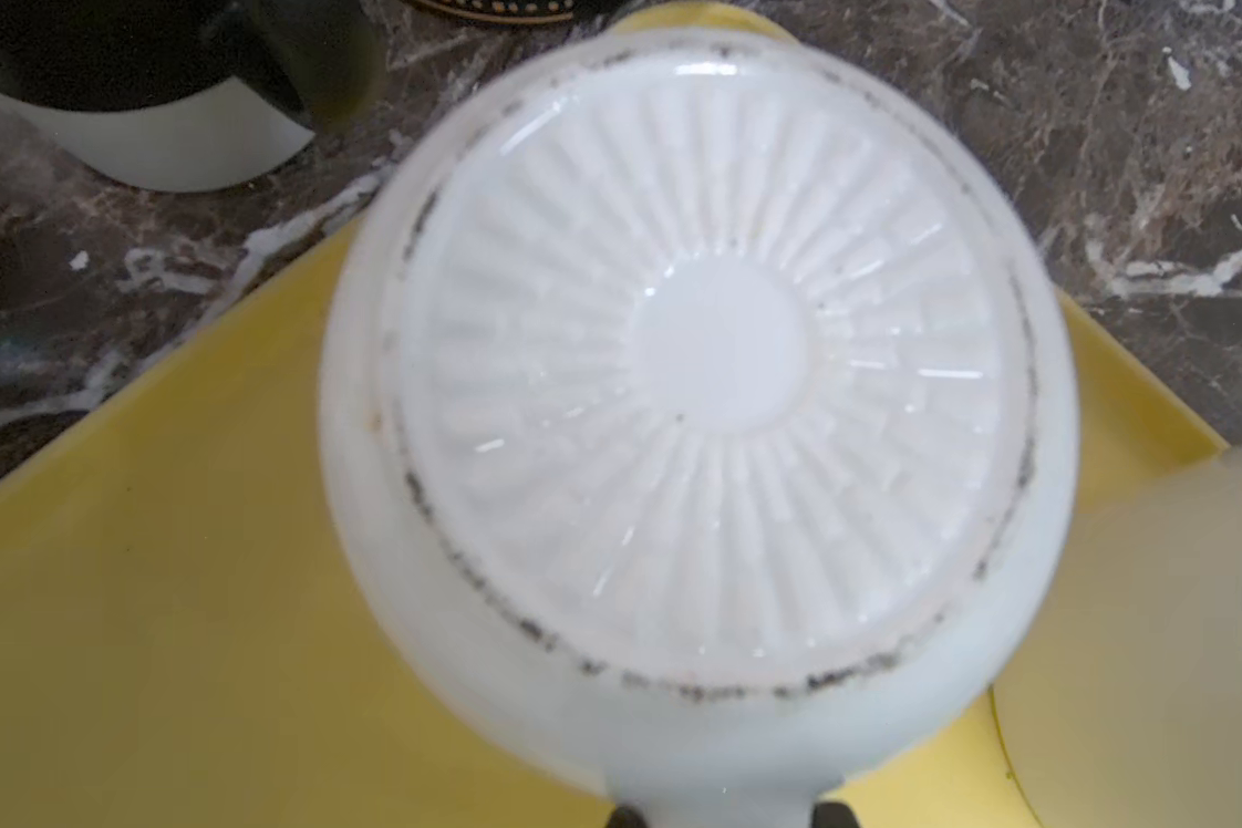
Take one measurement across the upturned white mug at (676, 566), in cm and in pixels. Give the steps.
True size: about 7.8 cm
Edge pixels: (449, 706), (1064, 330)
Size in the image = sqrt((1064 - 449)^2 + (706 - 330)^2) = 721 px
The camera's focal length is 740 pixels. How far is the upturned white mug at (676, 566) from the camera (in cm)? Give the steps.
Depth = focal length * true size / size in the image = 740 * 7.8 / 721 = 8.0 cm
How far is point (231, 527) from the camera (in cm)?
15.2
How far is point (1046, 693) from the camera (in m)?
0.147
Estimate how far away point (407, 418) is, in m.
0.074
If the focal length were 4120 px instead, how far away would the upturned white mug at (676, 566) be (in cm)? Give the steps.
Depth = focal length * true size / size in the image = 4120 * 7.8 / 721 = 44.6 cm
